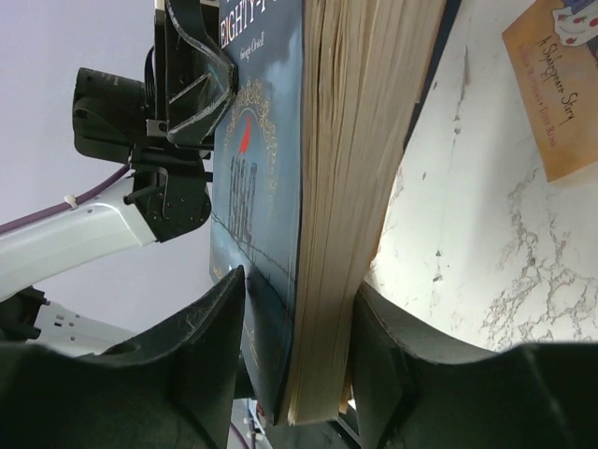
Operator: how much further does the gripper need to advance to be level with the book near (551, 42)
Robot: 140 millimeters
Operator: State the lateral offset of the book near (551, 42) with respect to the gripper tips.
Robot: right: 154 millimeters
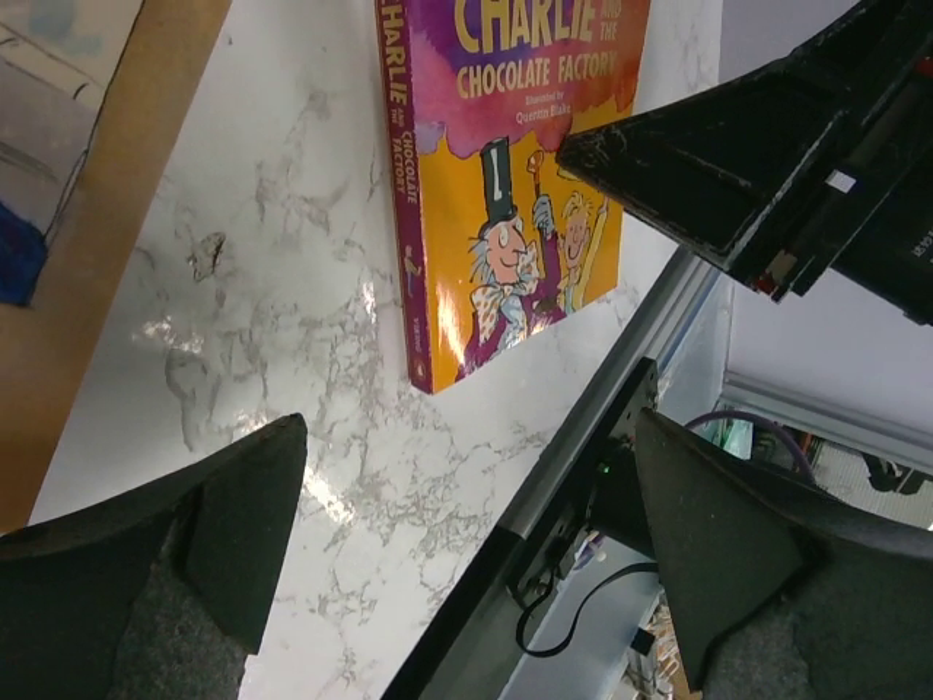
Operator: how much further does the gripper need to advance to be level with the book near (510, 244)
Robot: 88 millimeters
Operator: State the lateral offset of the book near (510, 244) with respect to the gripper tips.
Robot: right: 15 millimeters
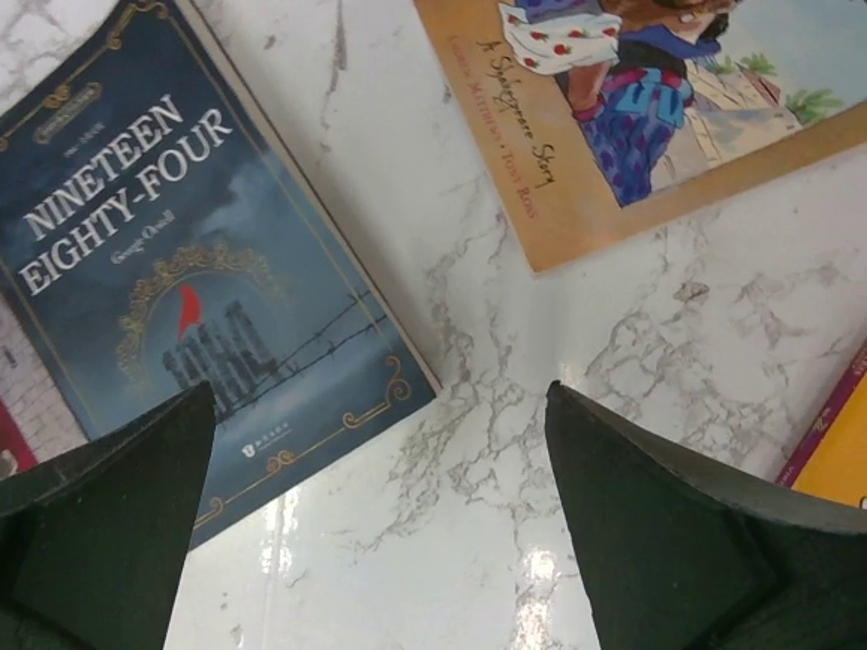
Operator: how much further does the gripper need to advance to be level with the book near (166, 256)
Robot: 100 millimeters
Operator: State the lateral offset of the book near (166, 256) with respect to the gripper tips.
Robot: left: 90 millimeters
